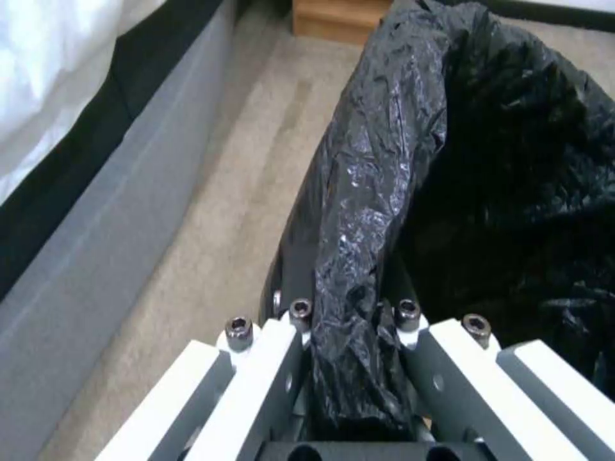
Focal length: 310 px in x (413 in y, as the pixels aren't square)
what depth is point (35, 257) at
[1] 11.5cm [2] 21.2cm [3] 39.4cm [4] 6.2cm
3
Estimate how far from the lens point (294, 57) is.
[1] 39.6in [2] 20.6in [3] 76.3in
1
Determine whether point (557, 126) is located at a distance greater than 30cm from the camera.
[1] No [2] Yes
1
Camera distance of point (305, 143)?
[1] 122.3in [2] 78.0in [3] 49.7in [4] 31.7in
4
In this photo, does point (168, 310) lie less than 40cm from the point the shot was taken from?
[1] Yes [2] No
2
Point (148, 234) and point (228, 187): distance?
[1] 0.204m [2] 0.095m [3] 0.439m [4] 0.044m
1
